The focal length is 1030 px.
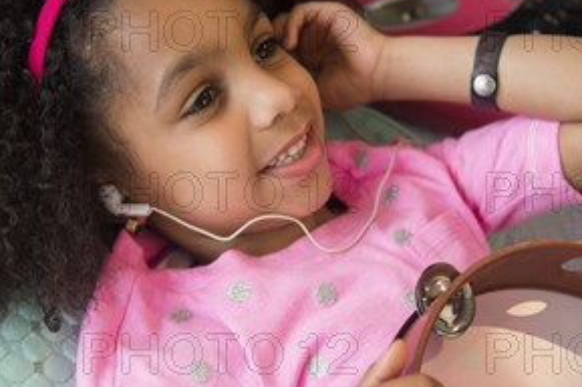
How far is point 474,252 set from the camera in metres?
1.01

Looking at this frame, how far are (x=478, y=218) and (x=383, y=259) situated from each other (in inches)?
5.4

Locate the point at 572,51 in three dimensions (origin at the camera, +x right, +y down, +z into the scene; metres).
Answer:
(0.28, -0.14, 1.04)

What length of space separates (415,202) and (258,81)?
0.22 m

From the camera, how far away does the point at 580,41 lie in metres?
1.06

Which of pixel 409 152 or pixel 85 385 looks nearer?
pixel 85 385

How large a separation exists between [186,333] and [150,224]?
0.49ft

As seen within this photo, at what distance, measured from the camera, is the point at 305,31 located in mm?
1141

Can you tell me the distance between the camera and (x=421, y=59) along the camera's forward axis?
112cm

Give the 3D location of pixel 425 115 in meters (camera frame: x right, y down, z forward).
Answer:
(0.17, -0.10, 1.31)

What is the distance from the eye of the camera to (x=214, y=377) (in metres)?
0.92

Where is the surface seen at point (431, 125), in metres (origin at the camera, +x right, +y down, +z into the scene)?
(0.18, -0.09, 1.33)

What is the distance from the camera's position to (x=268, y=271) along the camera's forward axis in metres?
0.98

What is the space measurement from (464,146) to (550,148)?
10 cm

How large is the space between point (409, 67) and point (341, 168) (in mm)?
135

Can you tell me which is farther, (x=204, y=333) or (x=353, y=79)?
(x=353, y=79)

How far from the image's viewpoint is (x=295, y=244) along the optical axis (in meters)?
1.01

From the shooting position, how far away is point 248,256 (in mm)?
993

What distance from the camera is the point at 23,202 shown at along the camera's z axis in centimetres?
97

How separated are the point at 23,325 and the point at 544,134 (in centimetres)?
54
